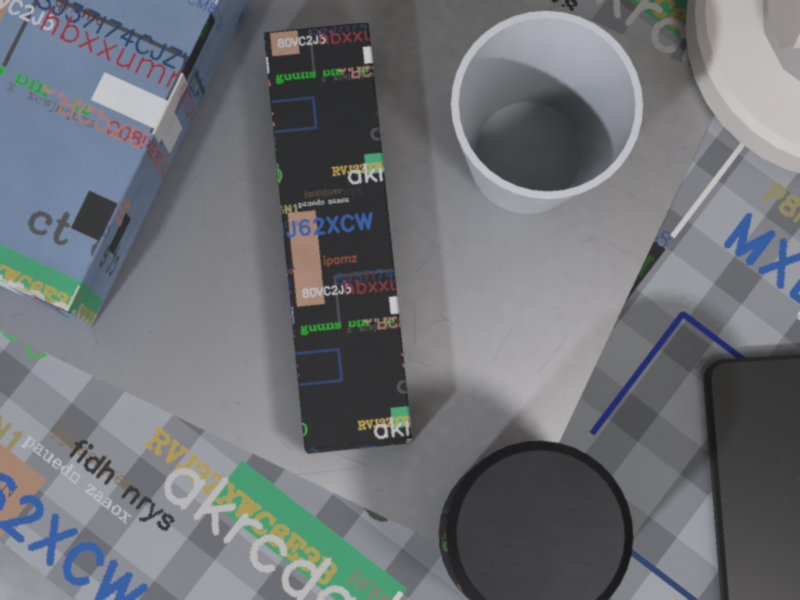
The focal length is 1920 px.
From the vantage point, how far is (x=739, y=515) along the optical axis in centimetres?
85.6

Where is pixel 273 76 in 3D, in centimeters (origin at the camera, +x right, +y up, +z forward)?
(-5.6, 9.9, 85.0)

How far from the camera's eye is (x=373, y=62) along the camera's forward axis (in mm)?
890

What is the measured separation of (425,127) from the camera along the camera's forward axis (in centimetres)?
88.6

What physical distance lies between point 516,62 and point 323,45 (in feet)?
0.286

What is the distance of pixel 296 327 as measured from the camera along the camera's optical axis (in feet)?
2.743

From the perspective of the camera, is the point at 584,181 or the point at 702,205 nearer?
the point at 584,181

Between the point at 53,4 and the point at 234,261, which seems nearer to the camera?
the point at 53,4

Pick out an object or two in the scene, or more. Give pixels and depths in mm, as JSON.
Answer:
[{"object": "box", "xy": [337, 238], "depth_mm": 841}]

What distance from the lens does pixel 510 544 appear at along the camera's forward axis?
754mm

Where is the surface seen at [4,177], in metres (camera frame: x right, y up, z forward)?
(-0.167, 0.052, 0.814)

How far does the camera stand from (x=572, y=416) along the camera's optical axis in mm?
873

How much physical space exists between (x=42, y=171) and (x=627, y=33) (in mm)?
278

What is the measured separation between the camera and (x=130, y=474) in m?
0.868

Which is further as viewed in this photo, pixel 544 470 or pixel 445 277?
pixel 445 277

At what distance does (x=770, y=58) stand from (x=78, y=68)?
304mm

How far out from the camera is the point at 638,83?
78.3 centimetres

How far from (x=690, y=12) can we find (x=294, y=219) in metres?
0.206
